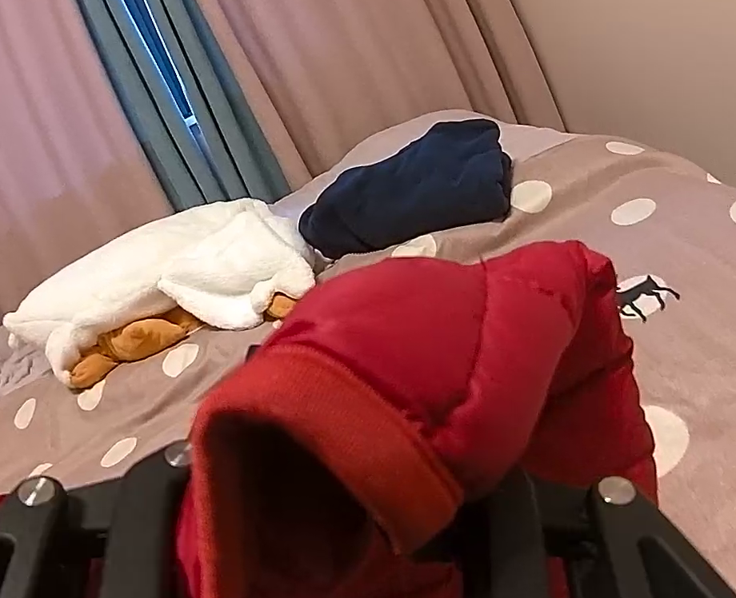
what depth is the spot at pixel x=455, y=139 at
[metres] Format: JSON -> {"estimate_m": 0.73}
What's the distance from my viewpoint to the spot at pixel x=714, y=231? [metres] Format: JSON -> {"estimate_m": 0.44}
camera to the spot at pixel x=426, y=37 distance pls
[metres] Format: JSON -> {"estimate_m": 1.32}
